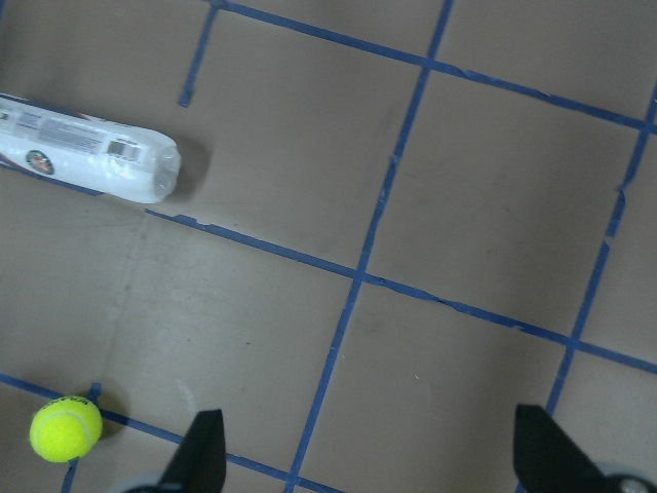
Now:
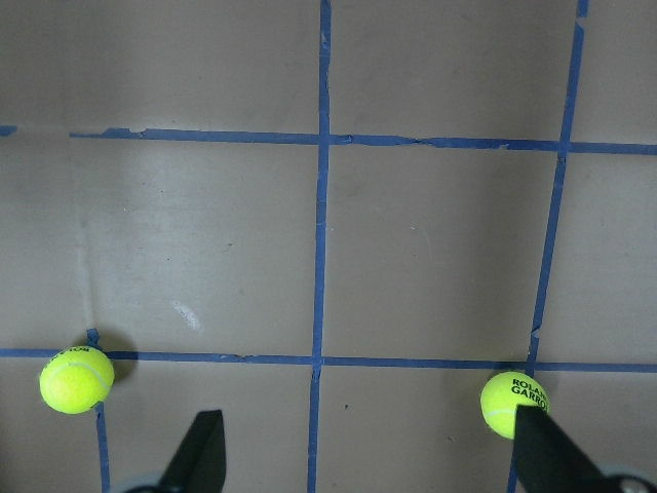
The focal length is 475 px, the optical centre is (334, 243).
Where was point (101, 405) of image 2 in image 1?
[76, 460]
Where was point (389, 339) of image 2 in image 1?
[367, 479]
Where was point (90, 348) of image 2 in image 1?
[89, 402]
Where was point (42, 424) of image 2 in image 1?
[15, 461]
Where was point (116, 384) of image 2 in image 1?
[98, 444]
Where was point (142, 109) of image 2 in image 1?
[213, 207]
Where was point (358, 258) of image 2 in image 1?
[360, 391]
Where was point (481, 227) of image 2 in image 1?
[481, 396]
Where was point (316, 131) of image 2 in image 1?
[354, 267]
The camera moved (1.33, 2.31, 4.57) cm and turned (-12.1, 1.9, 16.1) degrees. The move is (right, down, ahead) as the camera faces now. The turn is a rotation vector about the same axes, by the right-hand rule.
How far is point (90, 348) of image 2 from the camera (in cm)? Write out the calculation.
Same point in image 1: (89, 402)
Lens distortion: small
Without the rotation = (89, 402) rotated by (12.1, -1.9, -16.1) degrees = (122, 359)
Parallax in x = 122 − 90 = 32 px
Pixels from centre = 122 − 334 = -212 px
Depth = (focal length × move right − pixels from centre × move ahead) / parallax = (475 × 1.33 − (-212) × 4.57) / 32 = (631.75 − (-968.84)) / 32 = 1600.59 / 32 = 50.0 cm
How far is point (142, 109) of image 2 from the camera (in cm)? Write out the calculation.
Same point in image 1: (213, 207)
Lens distortion: small
Without the rotation = (213, 207) rotated by (12.1, -1.9, -16.1) degrees = (172, 143)
Parallax in y = 143 − 109 = 34 px
Pixels from centre = 143 − 243 = -100 px
Depth = (focal length × move down − pixels from centre × move ahead) / parallax = (475 × 2.31 − (-100) × 4.57) / 34 = (1097.25 − (-457)) / 34 = 1554.25 / 34 = 45.7 cm
